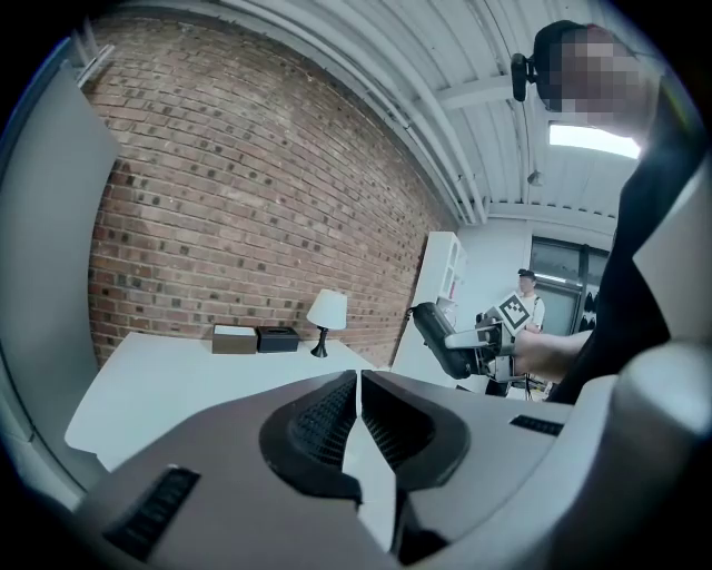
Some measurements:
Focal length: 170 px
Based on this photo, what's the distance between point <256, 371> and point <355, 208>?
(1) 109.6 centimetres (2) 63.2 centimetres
1
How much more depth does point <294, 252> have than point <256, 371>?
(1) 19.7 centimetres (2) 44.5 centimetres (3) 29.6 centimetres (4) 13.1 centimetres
3
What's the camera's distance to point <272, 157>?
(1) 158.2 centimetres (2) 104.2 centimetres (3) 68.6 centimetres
3
